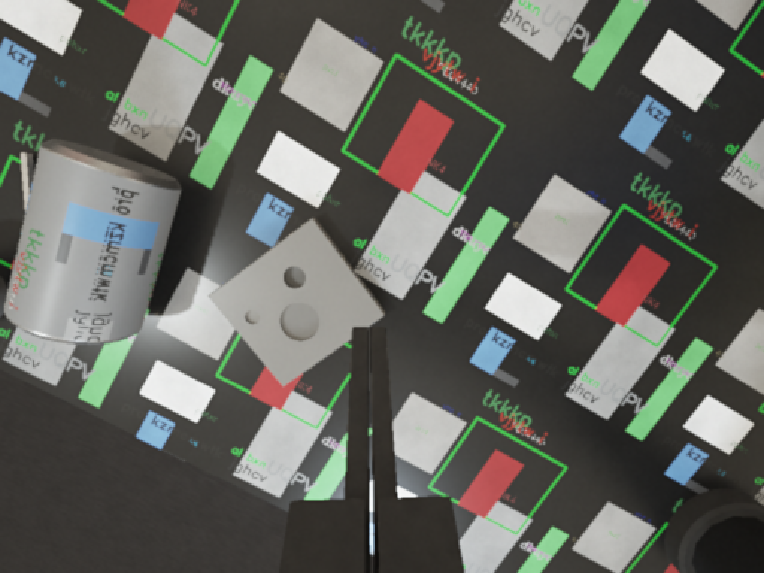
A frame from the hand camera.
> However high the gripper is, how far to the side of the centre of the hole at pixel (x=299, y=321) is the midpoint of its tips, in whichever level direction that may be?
59 millimetres
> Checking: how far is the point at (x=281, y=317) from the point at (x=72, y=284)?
125 millimetres
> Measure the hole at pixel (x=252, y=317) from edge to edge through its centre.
10 millimetres
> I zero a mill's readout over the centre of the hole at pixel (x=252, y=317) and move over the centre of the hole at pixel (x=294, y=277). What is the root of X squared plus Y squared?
43 millimetres
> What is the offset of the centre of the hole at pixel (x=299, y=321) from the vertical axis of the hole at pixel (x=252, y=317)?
34 millimetres
